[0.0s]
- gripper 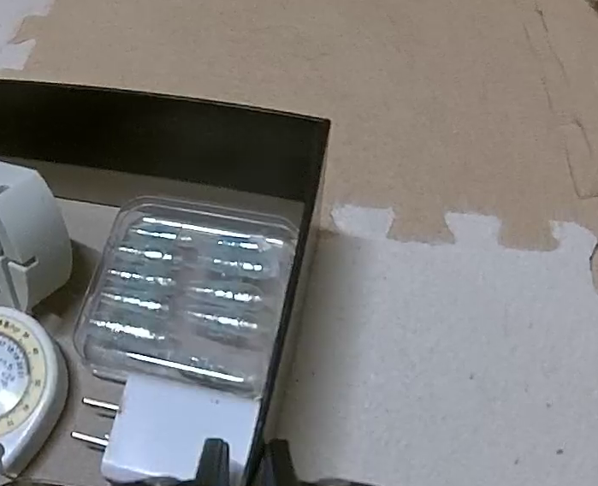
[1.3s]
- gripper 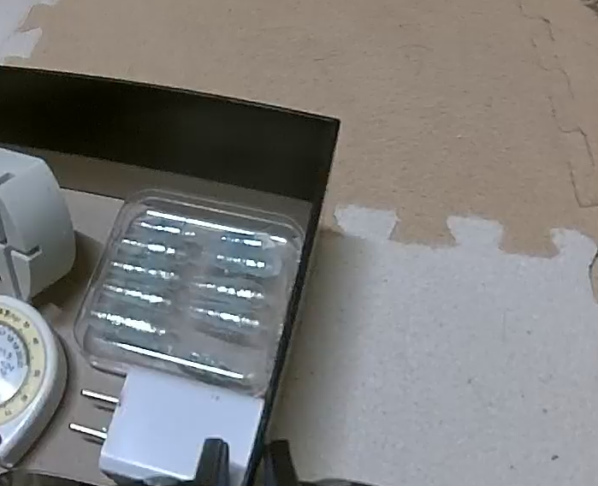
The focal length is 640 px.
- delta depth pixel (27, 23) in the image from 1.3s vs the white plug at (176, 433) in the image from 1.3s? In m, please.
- 0.142 m
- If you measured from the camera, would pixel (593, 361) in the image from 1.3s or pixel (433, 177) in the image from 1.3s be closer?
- pixel (593, 361) in the image from 1.3s
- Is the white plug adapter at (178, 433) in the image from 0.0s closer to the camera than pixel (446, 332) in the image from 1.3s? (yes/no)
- yes
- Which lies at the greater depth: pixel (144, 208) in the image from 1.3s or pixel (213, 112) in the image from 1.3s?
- pixel (144, 208) in the image from 1.3s
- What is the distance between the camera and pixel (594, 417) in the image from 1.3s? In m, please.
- 0.223 m
